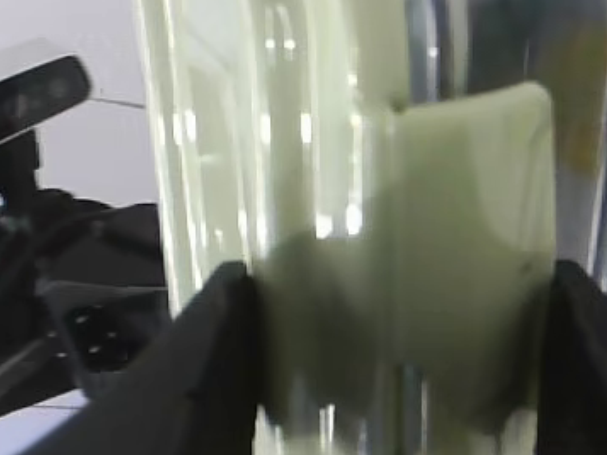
Prompt: Quick one: depth of the point at (x=320, y=31)? [inches] Round it. Number only.
Response: 3

Prompt: Any idea how far the point at (x=101, y=145) is from the box at pixel (x=385, y=187)? [inches] Round it. Number only.
Response: 36

Prompt: The box at pixel (x=385, y=187) — depth? [inches] Round it. Number only.
Response: 3

Prompt: In this picture, how far from the camera is the point at (x=101, y=145)? [inches] Round it. Number only.
Response: 38

